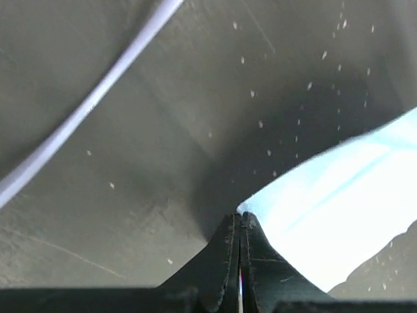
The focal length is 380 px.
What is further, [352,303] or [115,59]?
[115,59]

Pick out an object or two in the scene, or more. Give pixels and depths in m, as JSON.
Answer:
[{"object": "light blue cloth", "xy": [351, 204], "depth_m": 0.214}]

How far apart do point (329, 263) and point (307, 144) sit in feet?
0.262

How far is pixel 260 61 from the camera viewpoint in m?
0.170

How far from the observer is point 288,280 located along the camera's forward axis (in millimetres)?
82

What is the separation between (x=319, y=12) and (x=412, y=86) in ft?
0.252

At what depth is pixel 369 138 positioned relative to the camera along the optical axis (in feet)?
0.654

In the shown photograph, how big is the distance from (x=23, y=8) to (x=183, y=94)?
0.207 ft

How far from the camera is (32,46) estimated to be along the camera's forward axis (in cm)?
13.8

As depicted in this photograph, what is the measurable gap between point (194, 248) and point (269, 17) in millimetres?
111

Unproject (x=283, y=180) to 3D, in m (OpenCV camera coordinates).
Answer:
(0.037, 0.012, 0.187)

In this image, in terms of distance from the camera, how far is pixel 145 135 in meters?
0.161

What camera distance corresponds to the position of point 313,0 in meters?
0.171

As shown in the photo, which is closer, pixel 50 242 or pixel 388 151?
pixel 50 242

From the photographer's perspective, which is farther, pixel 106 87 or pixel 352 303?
pixel 106 87

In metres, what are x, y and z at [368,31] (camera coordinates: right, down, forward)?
(0.080, -0.062, 0.186)

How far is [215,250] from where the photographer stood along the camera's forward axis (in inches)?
4.07

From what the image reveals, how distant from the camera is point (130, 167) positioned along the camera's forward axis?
0.162 metres
